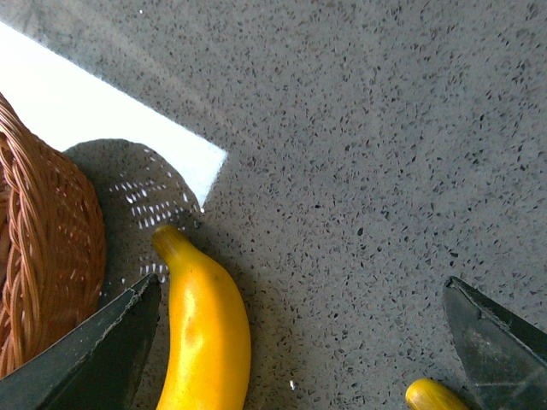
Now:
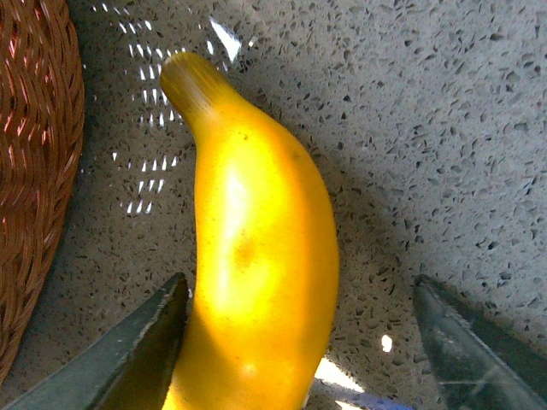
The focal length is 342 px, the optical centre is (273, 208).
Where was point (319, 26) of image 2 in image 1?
[234, 203]
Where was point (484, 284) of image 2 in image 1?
[335, 340]
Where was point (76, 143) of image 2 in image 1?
[100, 277]
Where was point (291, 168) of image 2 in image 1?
[214, 285]
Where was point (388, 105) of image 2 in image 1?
[273, 243]
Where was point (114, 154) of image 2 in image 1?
[123, 280]
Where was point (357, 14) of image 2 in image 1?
[253, 197]
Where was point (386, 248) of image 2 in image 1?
[282, 324]
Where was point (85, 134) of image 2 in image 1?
[106, 270]
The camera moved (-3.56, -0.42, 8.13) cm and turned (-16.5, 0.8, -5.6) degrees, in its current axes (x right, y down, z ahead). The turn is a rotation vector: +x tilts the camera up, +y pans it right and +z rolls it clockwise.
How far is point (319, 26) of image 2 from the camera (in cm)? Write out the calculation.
Same point in image 1: (234, 203)
Lens distortion: small
With the camera's turn undone = (234, 203) rotated by (16.5, -0.8, 5.6) degrees = (233, 97)
Parallax in x = 233 - 319 = -86 px
Pixels from centre = 233 - 273 = -40 px
Depth = (focal length · move right - pixels from centre · move ahead) / parallax = (342 · (-3.56) - (-40) · 8.13) / (-86) = (-1217.52 - (-325.2)) / (-86) = -892.32 / (-86) = 10.4 cm
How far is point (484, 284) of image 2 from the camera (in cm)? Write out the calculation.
Same point in image 1: (335, 340)
Lens distortion: small
With the camera's turn undone = (335, 340) rotated by (16.5, -0.8, 5.6) degrees = (318, 240)
Parallax in x = 318 - 484 = -166 px
Pixels from centre = 318 - 273 = 45 px
Depth = (focal length · move right - pixels from centre · move ahead) / parallax = (342 · (-3.56) - 45 · 8.13) / (-166) = (-1217.52 - 365.85) / (-166) = -1583.37 / (-166) = 9.5 cm
